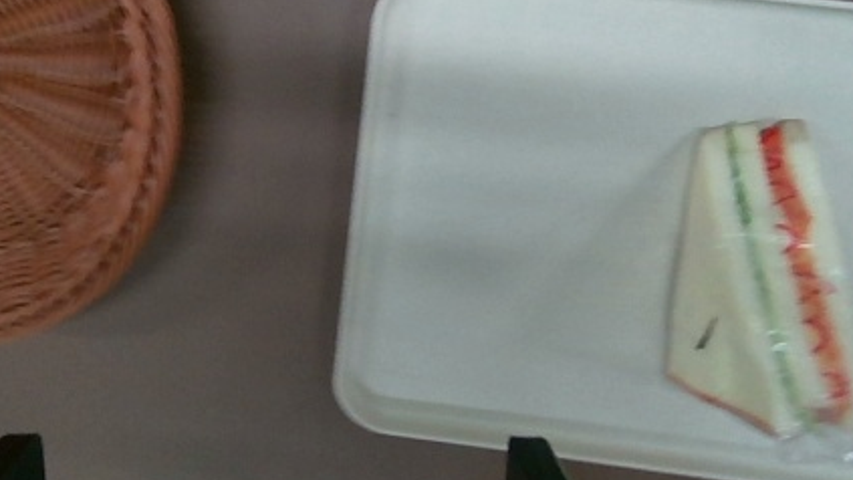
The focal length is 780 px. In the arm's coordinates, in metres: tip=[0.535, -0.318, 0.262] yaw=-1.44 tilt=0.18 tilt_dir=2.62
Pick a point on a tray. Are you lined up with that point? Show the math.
Tray: at (539, 101)
Going straight down, the gripper lands at: (368, 144)
Gap right in the picture ~ 0.086 m
Gap up in the picture ~ 0.023 m
Picture right, in the arm's axes = (cos(yaw), sin(yaw)) = (cos(-1.44), sin(-1.44)) = (0.130, -0.991)
Picture up, in the arm's axes = (-sin(yaw), cos(yaw)) = (0.991, 0.130)
Move = gap right * picture right + gap up * picture up = 0.086 * (0.130, -0.991) + 0.023 * (0.991, 0.130) = (0.034, -0.082) m
Goal = tip + move = (0.535, -0.318) + (0.034, -0.082) = (0.569, -0.400) m
Distance to move = sqrt(0.034**2 + (-0.082)**2) = 0.089 m
Lined up (within 0.02 m)? 0.089 >= 0.02, so no
